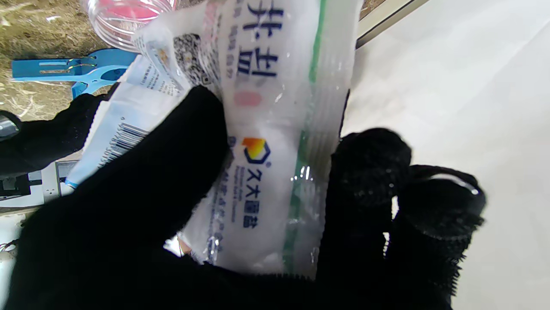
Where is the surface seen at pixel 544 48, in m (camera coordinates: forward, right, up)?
(0.304, 0.357, 0.147)

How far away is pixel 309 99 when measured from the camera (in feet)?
0.219

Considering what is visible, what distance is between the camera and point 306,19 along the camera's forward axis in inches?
2.42

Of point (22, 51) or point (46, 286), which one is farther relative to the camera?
point (22, 51)

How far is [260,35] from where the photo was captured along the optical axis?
6.2cm

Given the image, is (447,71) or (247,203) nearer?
(247,203)

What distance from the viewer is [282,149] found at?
0.217ft

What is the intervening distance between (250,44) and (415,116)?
457mm

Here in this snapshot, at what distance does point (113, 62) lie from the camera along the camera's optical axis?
13.14 inches

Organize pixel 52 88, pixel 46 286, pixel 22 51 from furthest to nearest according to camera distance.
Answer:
1. pixel 52 88
2. pixel 22 51
3. pixel 46 286

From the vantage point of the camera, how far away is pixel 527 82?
12.55 inches

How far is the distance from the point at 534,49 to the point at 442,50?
115mm

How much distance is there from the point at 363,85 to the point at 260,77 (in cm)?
49.9

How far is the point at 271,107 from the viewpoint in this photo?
65 mm

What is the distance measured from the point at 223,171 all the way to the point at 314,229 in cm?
3.3

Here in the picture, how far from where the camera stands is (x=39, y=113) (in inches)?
17.30

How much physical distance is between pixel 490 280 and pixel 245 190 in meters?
0.483

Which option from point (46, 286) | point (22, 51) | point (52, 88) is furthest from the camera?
point (52, 88)

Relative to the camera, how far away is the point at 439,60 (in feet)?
1.309

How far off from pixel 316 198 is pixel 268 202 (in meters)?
0.015

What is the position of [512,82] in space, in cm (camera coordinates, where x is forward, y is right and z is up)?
(33.1, 33.7, 11.0)

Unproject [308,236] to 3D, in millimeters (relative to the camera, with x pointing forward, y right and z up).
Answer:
(71, 9, -24)

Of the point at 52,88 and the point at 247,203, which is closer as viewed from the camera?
the point at 247,203
